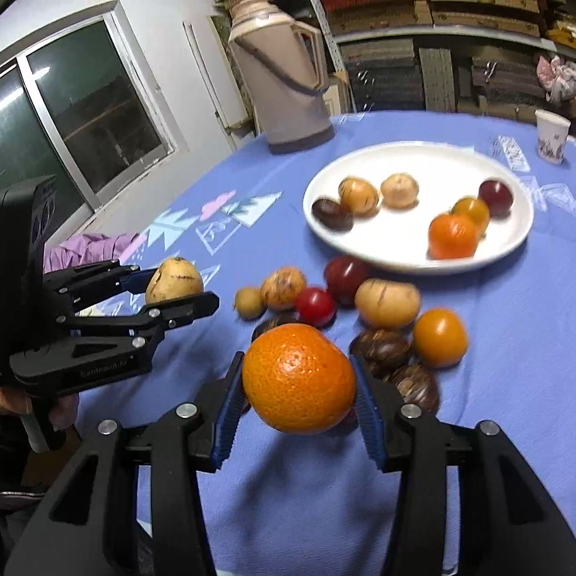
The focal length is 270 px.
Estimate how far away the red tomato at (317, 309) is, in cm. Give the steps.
Actual span ≈ 3.2 cm
Edges: (300, 293), (329, 321)
Apparent span = √((329 - 300)² + (321 - 293)²) = 40 px
Depth = focal length · actual span / apparent span = 270 · 3.2 / 40 = 21.6 cm
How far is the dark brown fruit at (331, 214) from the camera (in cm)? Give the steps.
Actual span ≈ 4.6 cm
Edges: (314, 202), (351, 228)
Apparent span = √((351 - 314)² + (228 - 202)²) = 45 px
Depth = focal length · actual span / apparent span = 270 · 4.6 / 45 = 27.6 cm
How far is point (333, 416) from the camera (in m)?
0.093
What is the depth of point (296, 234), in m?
0.317
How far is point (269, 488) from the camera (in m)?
0.142
